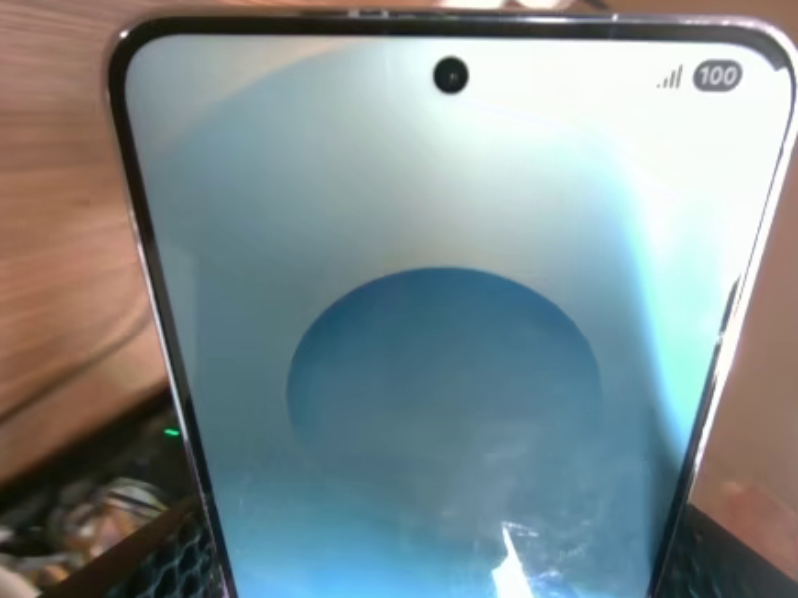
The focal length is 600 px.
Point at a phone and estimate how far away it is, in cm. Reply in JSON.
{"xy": [452, 193], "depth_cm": 6.8}
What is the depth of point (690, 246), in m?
0.07
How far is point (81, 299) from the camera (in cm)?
32.1
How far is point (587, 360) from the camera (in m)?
0.08
